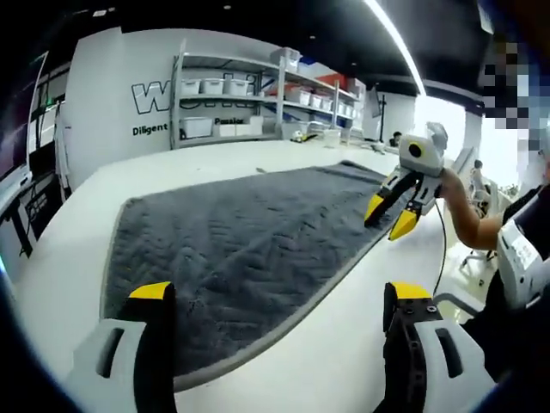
Question: Give the range difference of the surface at <186, 136> relative to the surface at <418, 176>. In centimeters, please.
Answer: 178.2 cm

Question: Looking at this photo, what's the depth of the surface at <231, 333>, in centimeters?
Answer: 10.4 cm

Question: Say the depth of the surface at <287, 56>. In centimeters, please.
Answer: 220.1 cm

Question: I want to know how far the grey towel seen at <240, 249> is from the camera. In centimeters, please.
Answer: 19.3 cm

